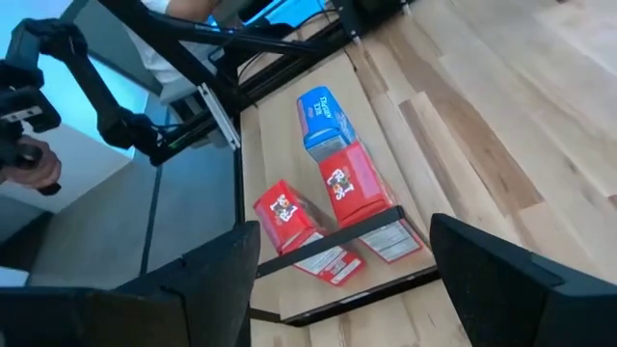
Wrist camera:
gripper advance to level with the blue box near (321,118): 8.5 inches.
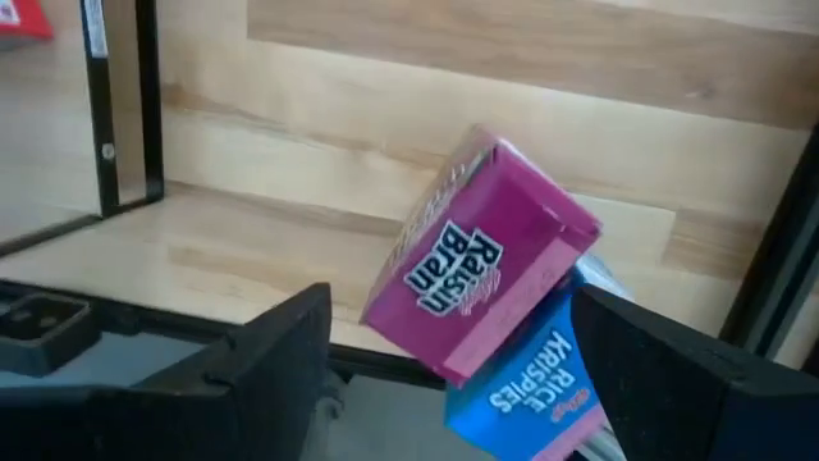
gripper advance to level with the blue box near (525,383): 0.5 inches.
